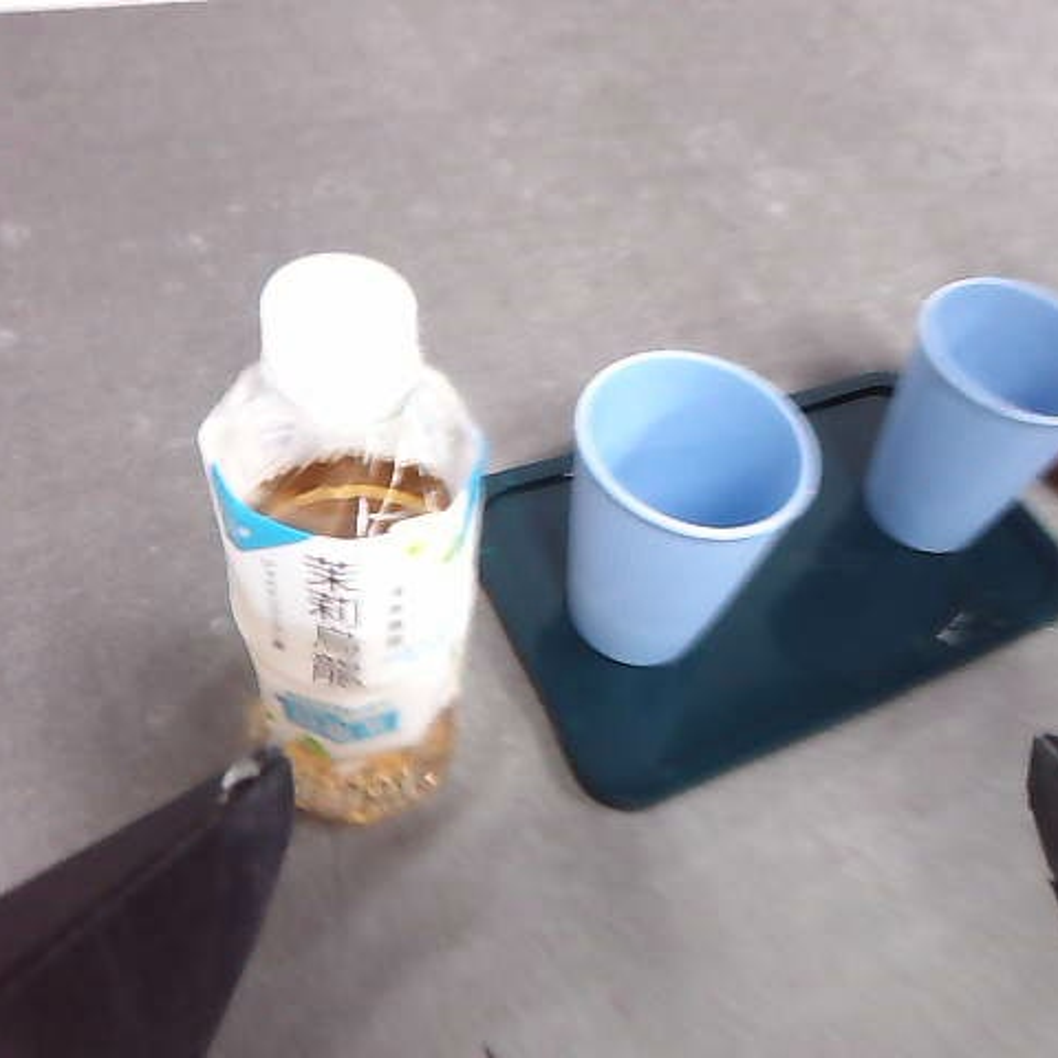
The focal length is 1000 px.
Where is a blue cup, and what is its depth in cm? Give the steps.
Position in the image: (695, 452)
Opposite edges: (686, 651), (701, 356)
Apparent size = sqrt((701 - 686)^2 + (651 - 356)^2) = 295 px
Actual size ≈ 11.7 cm
Depth = focal length * actual size / apparent size = 1000 * 11.7 / 295 = 39.7 cm
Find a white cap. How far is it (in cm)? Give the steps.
Position in the image: (342, 358)
Opposite edges: (340, 254), (340, 424)
Apparent size = 424 - 254 = 170 px
Actual size ≈ 3.5 cm
Depth = focal length * actual size / apparent size = 1000 * 3.5 / 170 = 20.6 cm
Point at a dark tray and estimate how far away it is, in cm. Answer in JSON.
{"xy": [847, 618], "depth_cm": 44.6}
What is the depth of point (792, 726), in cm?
40.5
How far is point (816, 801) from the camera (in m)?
0.394
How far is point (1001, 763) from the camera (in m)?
0.422
